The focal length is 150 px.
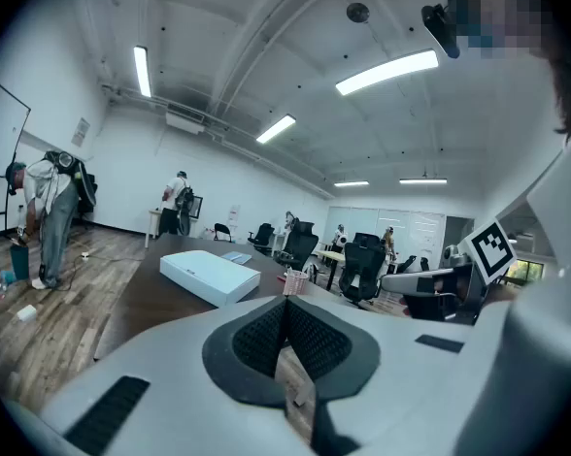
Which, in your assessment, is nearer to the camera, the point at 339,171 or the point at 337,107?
the point at 337,107

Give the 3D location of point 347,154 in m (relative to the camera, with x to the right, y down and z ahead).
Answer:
(2.019, -2.395, 4.274)

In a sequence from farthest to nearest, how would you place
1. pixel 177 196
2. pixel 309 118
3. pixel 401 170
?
pixel 401 170, pixel 309 118, pixel 177 196

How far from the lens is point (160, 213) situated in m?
2.355

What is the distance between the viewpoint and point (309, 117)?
3.045 m

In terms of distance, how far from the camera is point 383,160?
3.889 meters

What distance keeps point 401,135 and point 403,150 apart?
70.9 cm

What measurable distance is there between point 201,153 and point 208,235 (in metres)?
2.208

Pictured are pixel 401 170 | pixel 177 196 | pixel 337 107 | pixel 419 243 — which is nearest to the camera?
pixel 177 196

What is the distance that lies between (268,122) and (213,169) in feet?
6.474

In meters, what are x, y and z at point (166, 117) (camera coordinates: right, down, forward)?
(-2.713, -2.493, 2.282)

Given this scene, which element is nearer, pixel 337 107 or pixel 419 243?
pixel 337 107

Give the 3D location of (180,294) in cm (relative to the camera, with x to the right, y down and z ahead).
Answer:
(-32.4, 20.7, 37.4)

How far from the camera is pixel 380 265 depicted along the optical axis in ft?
5.044

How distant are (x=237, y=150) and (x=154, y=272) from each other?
4.047m

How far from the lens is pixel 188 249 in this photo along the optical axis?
0.823 m

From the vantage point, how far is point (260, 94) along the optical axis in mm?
2477

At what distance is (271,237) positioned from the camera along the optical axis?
4.764 m

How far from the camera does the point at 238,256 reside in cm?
93.2

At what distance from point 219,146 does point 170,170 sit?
58.58 inches

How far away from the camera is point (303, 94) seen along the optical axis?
236.9 cm

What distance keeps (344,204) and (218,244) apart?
5606 mm
